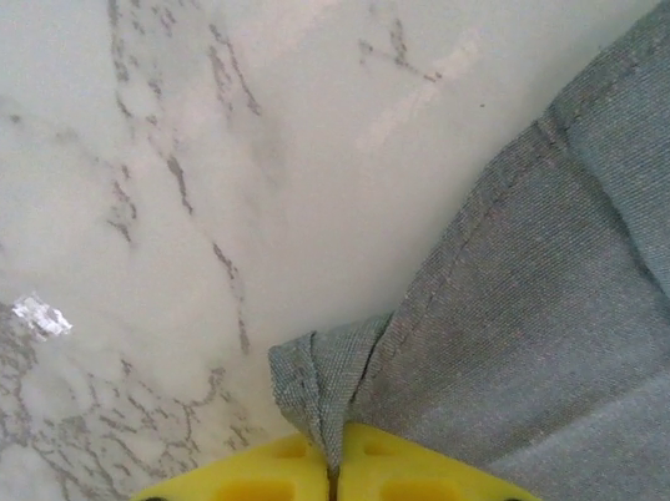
**Question:** With respect to the gripper, is the grey shirt located at (555, 312) located on the left or on the right?
**Answer:** From the hand's current position, the grey shirt located at (555, 312) is to the right.

**Question:** how far do I still have to push forward to be even with the grey shirt located at (555, 312)
(in centimeters)
**Answer:** Moving straight along its axis, the tool tip reaches the level of the grey shirt located at (555, 312) after 0.5 cm.

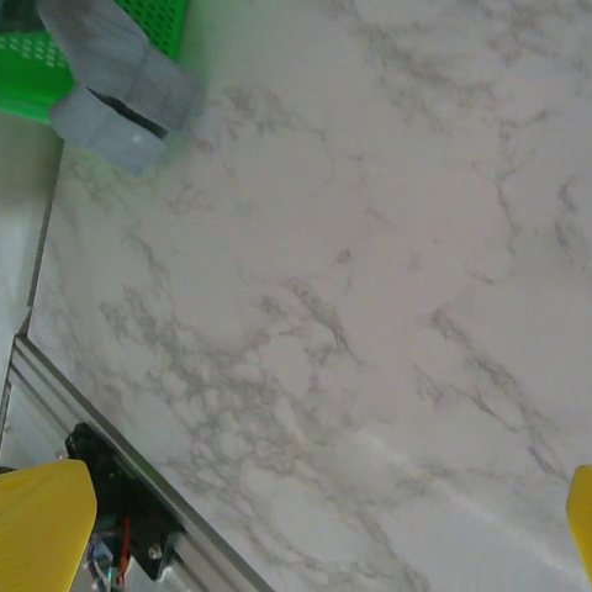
**Question:** With respect to the gripper, is the hanging sleeve located at (119, 86) located on the left or on the right?
**Answer:** From the hand's current position, the hanging sleeve located at (119, 86) is to the left.

**Question:** how far do I still have to push forward to be even with the hanging sleeve located at (119, 86)
(in centimeters)
**Answer:** Moving straight along its axis, the tool tip reaches the level of the hanging sleeve located at (119, 86) after 35.8 cm.

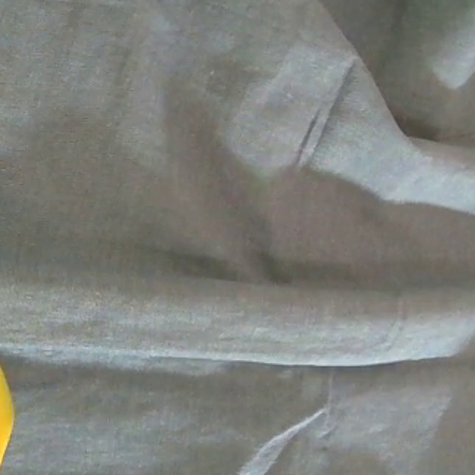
**Question:** With respect to the gripper, is the cloth located at (266, 158) located on the left or on the right?
**Answer:** From the hand's current position, the cloth located at (266, 158) is to the left.

**Question:** how far do I still have to push forward to be even with the cloth located at (266, 158)
(in centimeters)
**Answer:** Moving straight along its axis, the tool tip reaches the level of the cloth located at (266, 158) after 15.1 cm.

